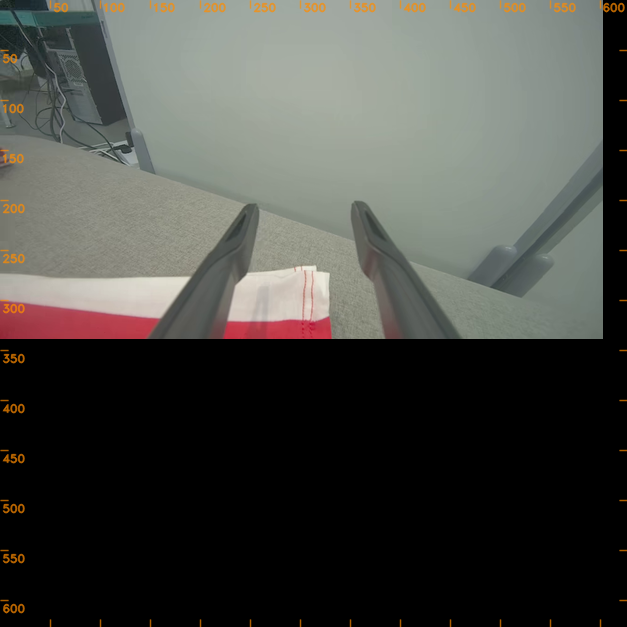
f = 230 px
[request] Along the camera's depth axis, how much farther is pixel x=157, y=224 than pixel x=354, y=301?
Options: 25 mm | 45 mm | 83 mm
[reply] 45 mm
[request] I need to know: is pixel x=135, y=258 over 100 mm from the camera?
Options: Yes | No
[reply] Yes
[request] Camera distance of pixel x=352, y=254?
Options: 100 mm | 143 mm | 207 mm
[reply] 207 mm
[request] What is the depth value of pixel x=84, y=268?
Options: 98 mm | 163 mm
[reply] 163 mm
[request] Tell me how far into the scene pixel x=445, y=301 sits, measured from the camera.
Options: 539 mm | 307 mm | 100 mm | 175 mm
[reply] 175 mm
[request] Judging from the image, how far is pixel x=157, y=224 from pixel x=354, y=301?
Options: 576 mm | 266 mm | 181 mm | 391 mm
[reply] 181 mm
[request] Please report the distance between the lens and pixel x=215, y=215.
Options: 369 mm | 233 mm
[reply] 233 mm
